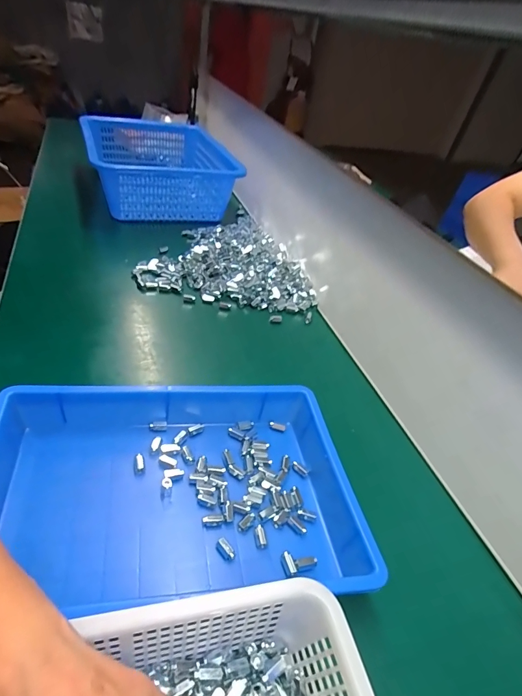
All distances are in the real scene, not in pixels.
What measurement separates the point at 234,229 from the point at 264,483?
0.696m

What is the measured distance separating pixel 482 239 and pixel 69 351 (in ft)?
2.963

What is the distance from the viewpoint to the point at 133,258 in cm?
77.8

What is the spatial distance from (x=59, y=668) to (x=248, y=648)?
0.162 m

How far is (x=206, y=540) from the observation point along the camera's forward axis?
35.9 centimetres

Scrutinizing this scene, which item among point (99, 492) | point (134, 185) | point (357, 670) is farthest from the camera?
point (134, 185)

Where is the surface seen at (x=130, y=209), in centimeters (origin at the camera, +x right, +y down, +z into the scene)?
(-31.4, -32.0, 90.0)

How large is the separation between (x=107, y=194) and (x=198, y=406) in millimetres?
629

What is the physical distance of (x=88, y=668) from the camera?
0.186 m

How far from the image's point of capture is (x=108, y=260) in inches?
30.44

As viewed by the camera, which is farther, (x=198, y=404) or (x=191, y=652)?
(x=198, y=404)

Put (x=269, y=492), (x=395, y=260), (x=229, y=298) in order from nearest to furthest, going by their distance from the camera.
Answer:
1. (x=269, y=492)
2. (x=395, y=260)
3. (x=229, y=298)

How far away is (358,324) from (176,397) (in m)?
0.390

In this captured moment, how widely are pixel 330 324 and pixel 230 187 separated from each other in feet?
1.493

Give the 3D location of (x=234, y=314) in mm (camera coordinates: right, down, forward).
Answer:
(-55, -57, 710)

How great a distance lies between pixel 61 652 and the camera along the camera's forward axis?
181 millimetres

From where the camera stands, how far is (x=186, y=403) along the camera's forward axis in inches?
17.89

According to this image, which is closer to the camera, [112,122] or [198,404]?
[198,404]

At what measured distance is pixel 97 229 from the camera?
2.957 feet

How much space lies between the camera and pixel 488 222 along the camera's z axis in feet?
3.062

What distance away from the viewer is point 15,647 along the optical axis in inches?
6.79

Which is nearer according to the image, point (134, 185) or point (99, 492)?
point (99, 492)

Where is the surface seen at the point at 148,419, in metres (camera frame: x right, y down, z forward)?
(-0.146, 0.093, 0.451)
